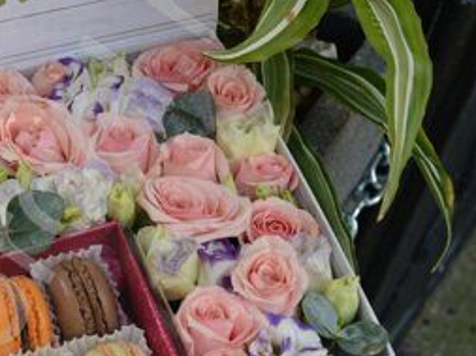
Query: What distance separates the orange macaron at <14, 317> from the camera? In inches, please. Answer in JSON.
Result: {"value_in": 33.7}
